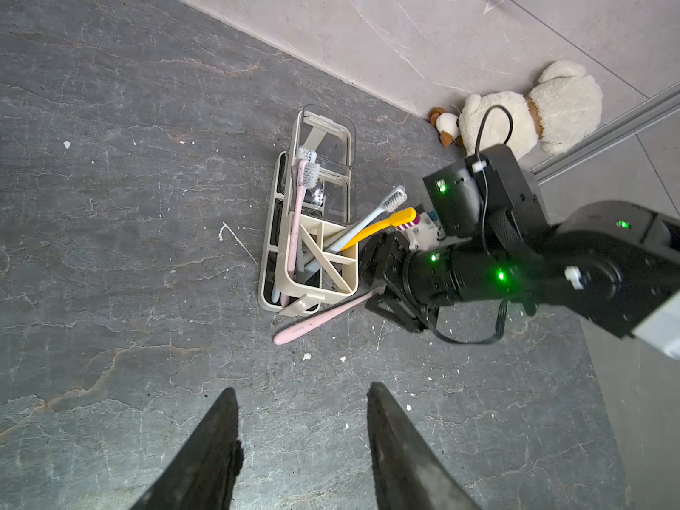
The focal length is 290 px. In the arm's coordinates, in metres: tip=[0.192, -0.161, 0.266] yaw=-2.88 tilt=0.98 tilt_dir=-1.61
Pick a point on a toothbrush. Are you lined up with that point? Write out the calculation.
Toothbrush: at (321, 320)
Spot straight below the gripper: (208, 394)
Gap right in the picture ≈ 0.133 m
Gap up in the picture ≈ 0.082 m
Picture right, in the arm's axes = (cos(yaw), sin(yaw)) = (cos(-2.88), sin(-2.88)) = (-0.966, -0.259)
Picture up, in the arm's axes = (-sin(yaw), cos(yaw)) = (0.259, -0.966)
Move = gap right × picture right + gap up × picture up = 0.133 × (-0.966, -0.259) + 0.082 × (0.259, -0.966) = (-0.107, -0.114) m
Target = tip + move = (0.192, -0.161) + (-0.107, -0.114) = (0.085, -0.275) m
Distance to move = √((-0.107)² + (-0.114)²) = 0.156 m
Lined up (within 0.02 m)? 0.156 ≥ 0.02, so no
